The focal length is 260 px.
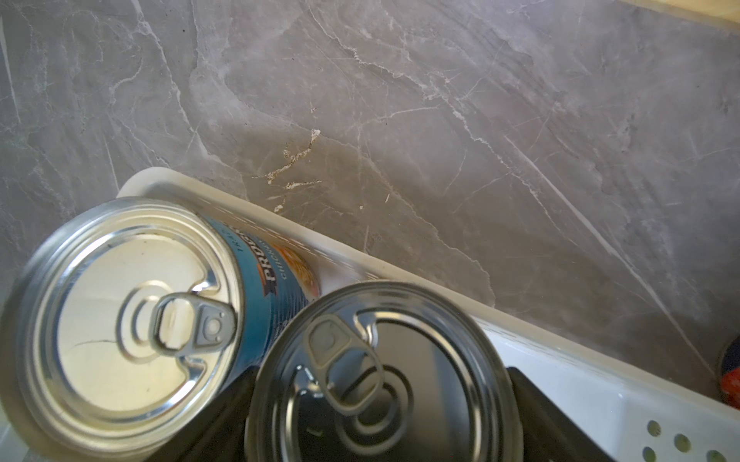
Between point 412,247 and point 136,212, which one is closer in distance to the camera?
point 136,212

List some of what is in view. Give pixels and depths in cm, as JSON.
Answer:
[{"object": "silver-lidded tin", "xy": [372, 380], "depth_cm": 8.1}]

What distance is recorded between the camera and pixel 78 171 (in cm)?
22.6

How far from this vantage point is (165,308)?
97 mm

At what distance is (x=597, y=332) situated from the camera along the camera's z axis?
194 mm

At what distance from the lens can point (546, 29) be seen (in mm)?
246

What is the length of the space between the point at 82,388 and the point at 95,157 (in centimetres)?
22.9

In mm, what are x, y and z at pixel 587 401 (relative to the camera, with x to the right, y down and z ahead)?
(147, 111, 183)

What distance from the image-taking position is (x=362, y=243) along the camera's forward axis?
0.690ft

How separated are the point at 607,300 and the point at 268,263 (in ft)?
0.792

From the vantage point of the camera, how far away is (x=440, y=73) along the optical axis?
23.8cm

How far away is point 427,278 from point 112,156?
0.291 meters

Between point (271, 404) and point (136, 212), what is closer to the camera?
point (271, 404)

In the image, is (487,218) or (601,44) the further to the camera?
(601,44)

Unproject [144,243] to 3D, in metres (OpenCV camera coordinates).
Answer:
(-0.091, 0.004, 0.101)

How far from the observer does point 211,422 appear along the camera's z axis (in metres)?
0.069

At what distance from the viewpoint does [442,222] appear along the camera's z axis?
21.2 cm

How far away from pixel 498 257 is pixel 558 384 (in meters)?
0.091
